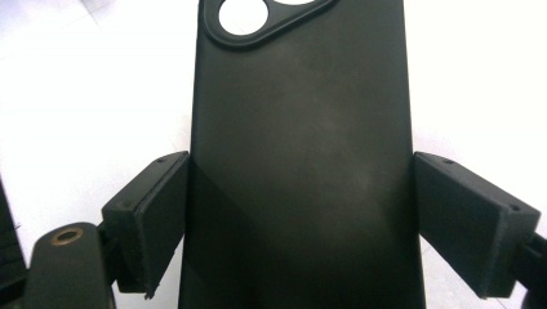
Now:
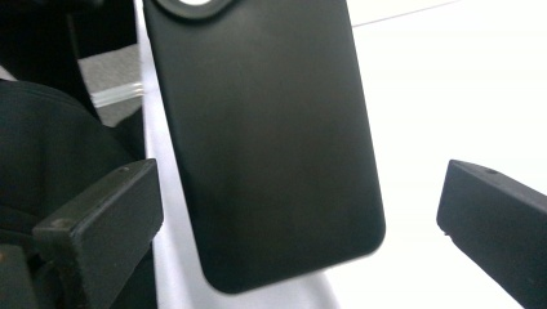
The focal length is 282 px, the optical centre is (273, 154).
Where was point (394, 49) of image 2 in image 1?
out of view
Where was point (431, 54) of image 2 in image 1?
out of view
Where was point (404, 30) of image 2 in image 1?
out of view
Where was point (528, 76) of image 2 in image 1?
out of view
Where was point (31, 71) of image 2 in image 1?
out of view
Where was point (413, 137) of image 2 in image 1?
hidden
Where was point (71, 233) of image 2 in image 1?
on the gripper
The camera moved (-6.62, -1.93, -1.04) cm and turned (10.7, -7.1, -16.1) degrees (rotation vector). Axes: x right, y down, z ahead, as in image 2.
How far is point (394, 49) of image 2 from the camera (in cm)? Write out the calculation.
Same point in image 1: out of view, so can't triangulate
Estimated depth ~ 29.3 cm
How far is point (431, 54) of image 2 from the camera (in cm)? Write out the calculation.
Same point in image 1: out of view, so can't triangulate
Estimated depth ~ 28.6 cm
